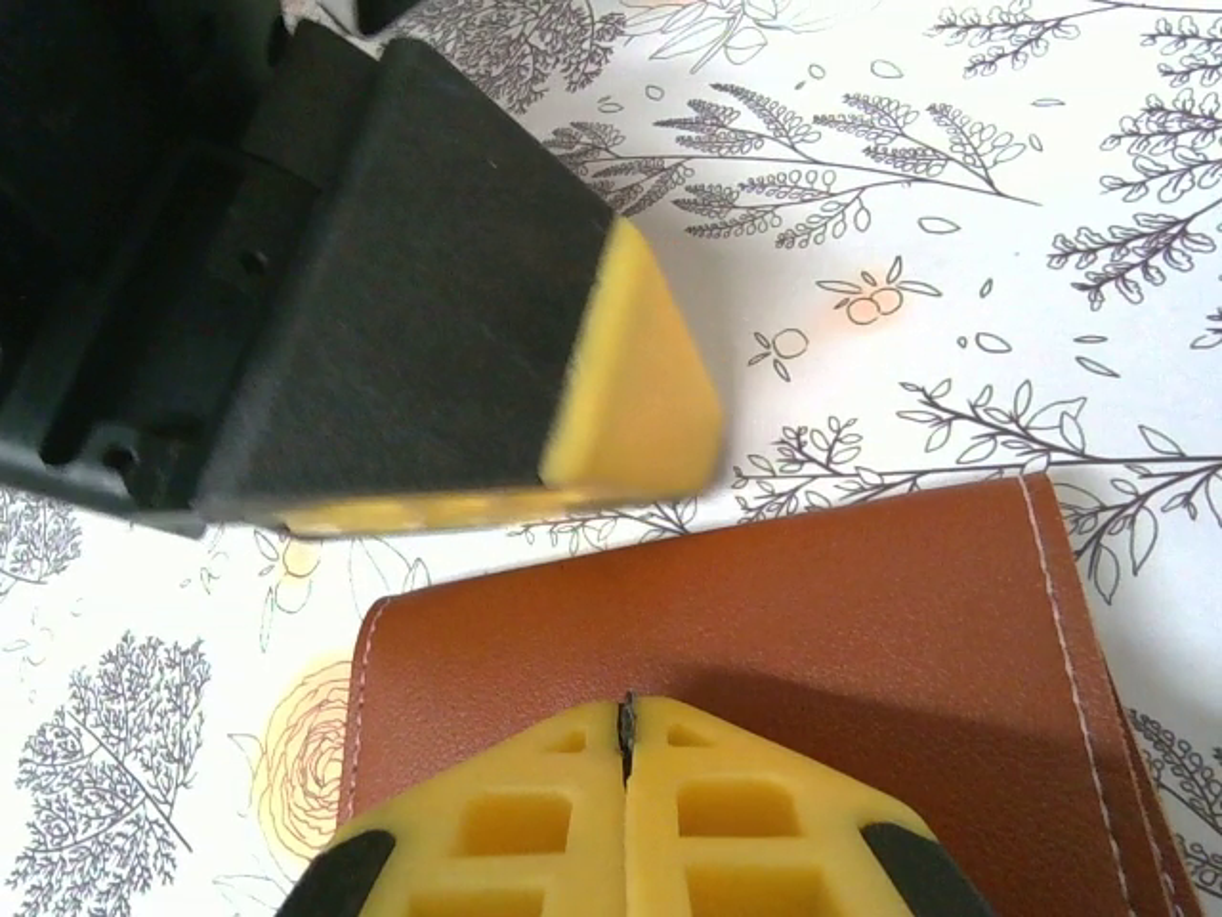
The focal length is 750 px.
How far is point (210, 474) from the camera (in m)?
0.076
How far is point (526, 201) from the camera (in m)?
0.089
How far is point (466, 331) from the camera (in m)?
0.084
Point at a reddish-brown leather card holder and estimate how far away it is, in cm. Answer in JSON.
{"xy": [905, 640], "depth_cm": 8.9}
